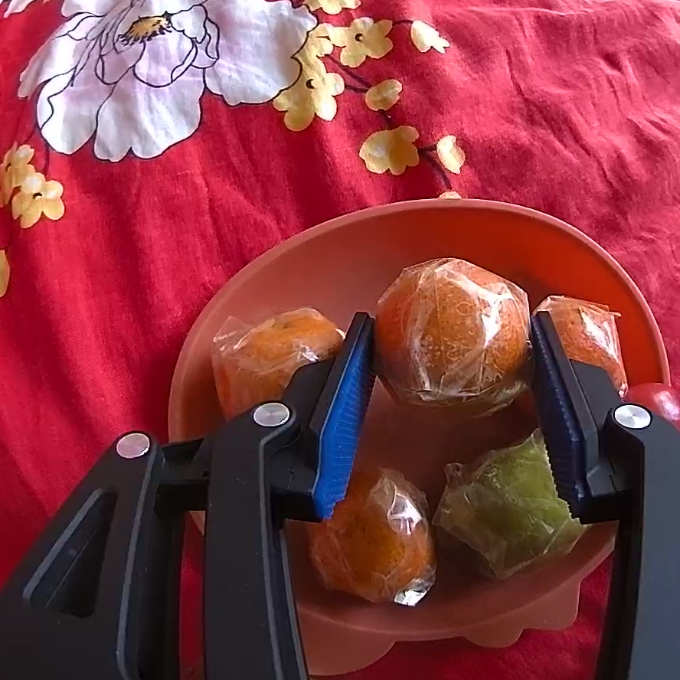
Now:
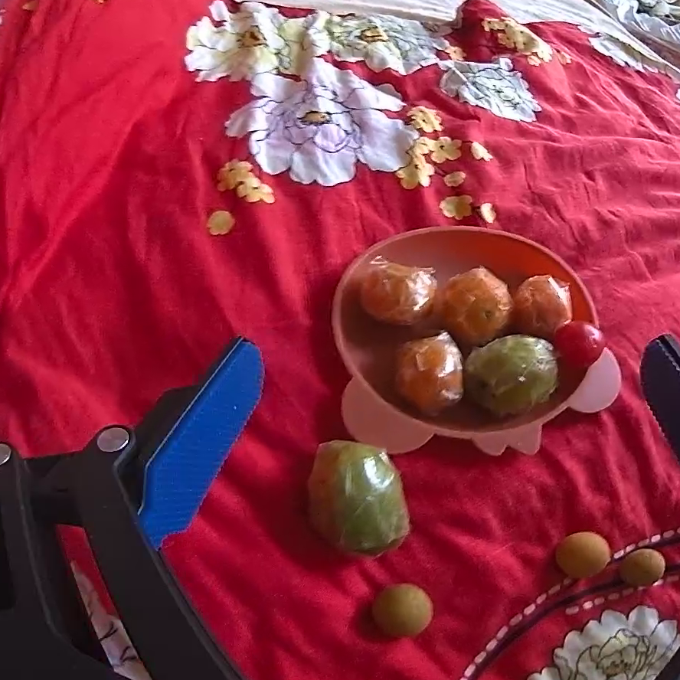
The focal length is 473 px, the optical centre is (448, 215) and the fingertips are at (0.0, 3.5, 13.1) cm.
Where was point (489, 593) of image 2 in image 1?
out of view
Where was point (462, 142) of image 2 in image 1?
[394, 24]
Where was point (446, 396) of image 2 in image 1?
[404, 598]
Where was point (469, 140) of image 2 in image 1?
[407, 18]
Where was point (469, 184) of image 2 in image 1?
[412, 102]
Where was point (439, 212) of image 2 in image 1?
[359, 167]
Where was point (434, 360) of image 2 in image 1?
[371, 555]
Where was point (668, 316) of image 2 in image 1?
out of view
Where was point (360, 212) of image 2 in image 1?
[210, 198]
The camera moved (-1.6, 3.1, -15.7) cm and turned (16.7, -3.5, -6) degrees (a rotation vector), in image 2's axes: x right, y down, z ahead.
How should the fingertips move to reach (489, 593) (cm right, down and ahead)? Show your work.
Same point in image 1: out of view, so can't triangulate
Depth by eye ≈ 16.9 cm
Right of the camera ≈ 1.9 cm
Down from the camera ≈ 17.8 cm
Offset = (right, down, depth) − fingertips = (1.9, 17.8, 16.9) − (0.0, 3.5, 13.1) = (1.9, 14.3, 3.8) cm
Between the fingers? no
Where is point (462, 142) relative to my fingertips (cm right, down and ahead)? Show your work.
Same point in image 1: (394, 24)
Lens distortion: too large to triangulate
Depth by eye ≈ 36.6 cm
Right of the camera = (x − centre x) × depth ÷ focal length = (462 − 448) × 36.6 ÷ 473 = 1.1 cm
Down from the camera = (y − centre y) × depth ÷ focal length = (142 − 215) × 36.6 ÷ 473 = -5.6 cm
Offset = (right, down, depth) − fingertips = (1.1, -5.6, 36.6) − (0.0, 3.5, 13.1) = (1.1, -9.1, 23.5) cm
Between the fingers? no
